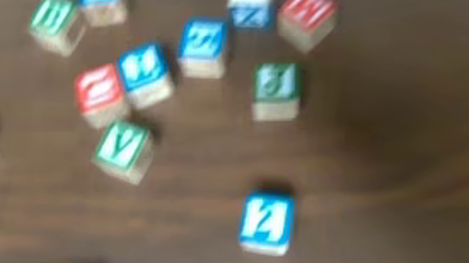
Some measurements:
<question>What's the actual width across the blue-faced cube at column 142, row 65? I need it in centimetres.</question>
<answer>3.5 centimetres</answer>
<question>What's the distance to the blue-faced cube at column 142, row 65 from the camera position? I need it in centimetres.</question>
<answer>40.7 centimetres</answer>
